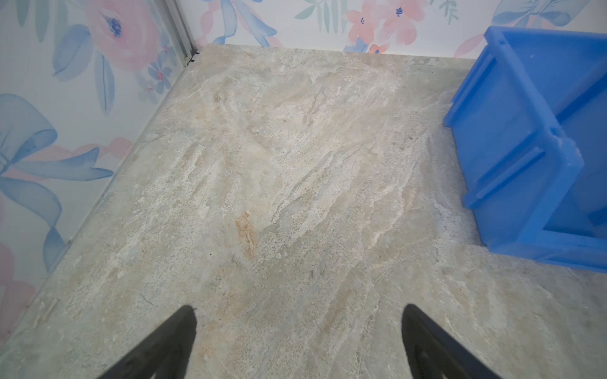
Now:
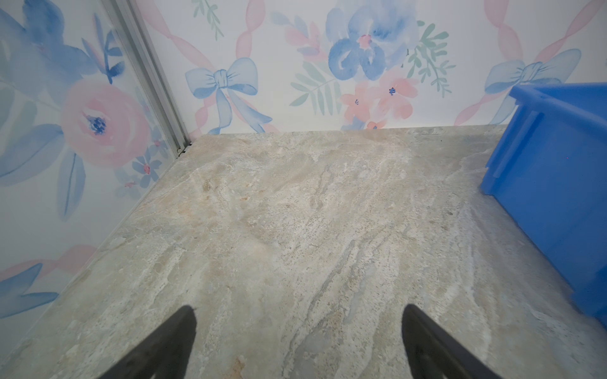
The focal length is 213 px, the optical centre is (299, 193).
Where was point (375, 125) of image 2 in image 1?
[377, 49]
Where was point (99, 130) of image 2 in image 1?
[116, 32]
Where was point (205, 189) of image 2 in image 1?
[216, 100]
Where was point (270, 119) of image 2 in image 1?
[275, 32]
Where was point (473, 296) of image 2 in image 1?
[401, 192]
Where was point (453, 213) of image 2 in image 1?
[413, 138]
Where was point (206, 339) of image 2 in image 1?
[225, 200]
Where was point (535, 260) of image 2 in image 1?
[455, 175]
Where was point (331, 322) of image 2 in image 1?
[305, 199]
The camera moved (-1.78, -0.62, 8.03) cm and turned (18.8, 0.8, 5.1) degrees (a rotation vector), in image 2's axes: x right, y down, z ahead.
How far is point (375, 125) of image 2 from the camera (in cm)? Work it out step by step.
In image 1: (377, 49)
Lens distortion: small, but non-square pixels can throw off triangulation
Estimated depth: about 44.1 cm
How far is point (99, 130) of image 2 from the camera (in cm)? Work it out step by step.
In image 1: (116, 32)
Lens distortion: small, but non-square pixels can throw off triangulation
Estimated depth: about 31.5 cm
